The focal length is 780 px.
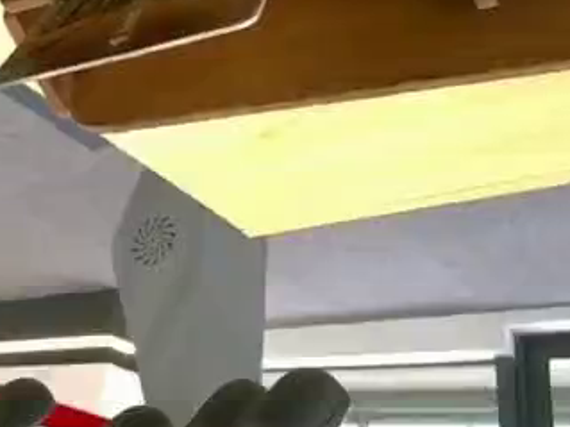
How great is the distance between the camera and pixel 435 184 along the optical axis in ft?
1.732

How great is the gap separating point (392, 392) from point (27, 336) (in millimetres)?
1737

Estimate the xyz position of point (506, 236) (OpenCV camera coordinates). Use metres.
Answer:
(0.661, 0.074, 2.557)

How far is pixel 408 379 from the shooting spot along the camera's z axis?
12.124 feet

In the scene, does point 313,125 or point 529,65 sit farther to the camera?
point 313,125

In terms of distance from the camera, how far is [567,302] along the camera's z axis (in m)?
3.111

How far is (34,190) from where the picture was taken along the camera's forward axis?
2301mm

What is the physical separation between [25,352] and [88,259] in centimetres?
70.6

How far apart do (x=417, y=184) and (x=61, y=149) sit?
169.0 cm

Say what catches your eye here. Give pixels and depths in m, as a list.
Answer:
- box (442, 68): 0.169 m

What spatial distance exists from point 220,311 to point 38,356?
7.383 ft

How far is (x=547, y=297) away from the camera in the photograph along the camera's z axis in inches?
120.70

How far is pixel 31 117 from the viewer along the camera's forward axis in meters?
1.920

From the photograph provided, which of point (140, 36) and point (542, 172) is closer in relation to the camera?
point (140, 36)

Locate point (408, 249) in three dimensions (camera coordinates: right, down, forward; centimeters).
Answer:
(39.0, 12.0, 269.3)

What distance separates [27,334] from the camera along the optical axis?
3271mm

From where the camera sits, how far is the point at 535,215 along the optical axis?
2429mm

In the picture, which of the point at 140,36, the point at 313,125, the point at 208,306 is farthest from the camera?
the point at 208,306
